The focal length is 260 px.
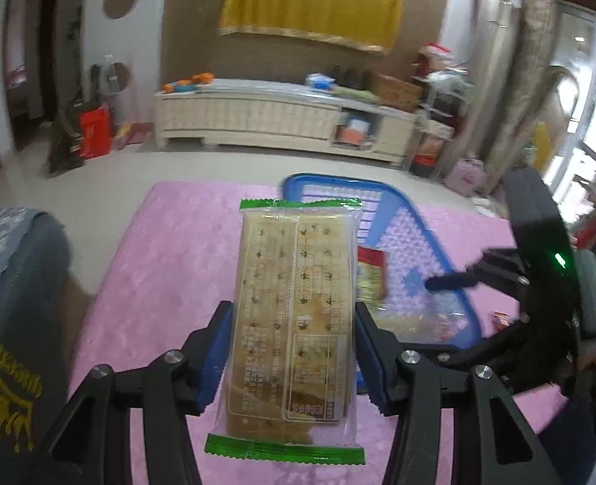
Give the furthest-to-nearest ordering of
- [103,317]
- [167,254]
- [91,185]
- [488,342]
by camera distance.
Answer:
1. [91,185]
2. [167,254]
3. [103,317]
4. [488,342]

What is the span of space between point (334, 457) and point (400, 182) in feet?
5.626

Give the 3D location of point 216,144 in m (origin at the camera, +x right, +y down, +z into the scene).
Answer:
(-0.508, -0.612, 1.508)

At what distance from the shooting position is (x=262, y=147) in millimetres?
1582

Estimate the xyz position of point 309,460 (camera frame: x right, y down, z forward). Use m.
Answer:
(0.005, 0.091, 0.081)

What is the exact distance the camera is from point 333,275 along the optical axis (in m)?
0.126

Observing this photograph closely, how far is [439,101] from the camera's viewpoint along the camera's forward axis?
1.365 m

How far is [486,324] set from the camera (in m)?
0.359

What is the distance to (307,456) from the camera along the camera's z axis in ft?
0.275

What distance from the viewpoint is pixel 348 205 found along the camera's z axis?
14.5 centimetres

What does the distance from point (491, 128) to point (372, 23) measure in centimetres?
116.9

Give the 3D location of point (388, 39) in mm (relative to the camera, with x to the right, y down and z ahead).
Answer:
(622, -1357, 1290)

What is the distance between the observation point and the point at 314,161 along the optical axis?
1.558 metres

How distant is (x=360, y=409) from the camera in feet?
0.823

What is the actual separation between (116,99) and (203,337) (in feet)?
6.570

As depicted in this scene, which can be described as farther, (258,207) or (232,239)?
(232,239)

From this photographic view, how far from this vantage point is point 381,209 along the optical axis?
1.165 feet

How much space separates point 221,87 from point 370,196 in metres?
1.304

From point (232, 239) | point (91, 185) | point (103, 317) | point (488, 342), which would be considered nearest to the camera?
point (488, 342)

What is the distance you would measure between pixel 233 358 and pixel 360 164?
1.709 meters

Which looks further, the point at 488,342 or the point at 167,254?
the point at 167,254

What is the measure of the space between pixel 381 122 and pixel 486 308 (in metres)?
1.430
